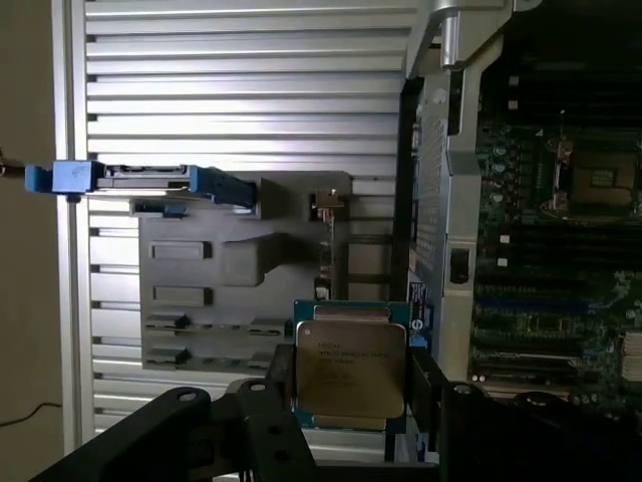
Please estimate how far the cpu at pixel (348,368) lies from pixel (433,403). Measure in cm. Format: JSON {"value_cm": 3.6}
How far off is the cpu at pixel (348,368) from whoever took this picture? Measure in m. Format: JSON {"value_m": 0.141}
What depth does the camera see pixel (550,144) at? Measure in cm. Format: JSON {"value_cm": 35.2}
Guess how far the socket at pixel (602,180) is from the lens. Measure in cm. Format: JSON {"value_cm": 34.8}
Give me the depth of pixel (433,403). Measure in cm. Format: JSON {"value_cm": 11.3}
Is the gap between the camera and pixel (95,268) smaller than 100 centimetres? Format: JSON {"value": true}
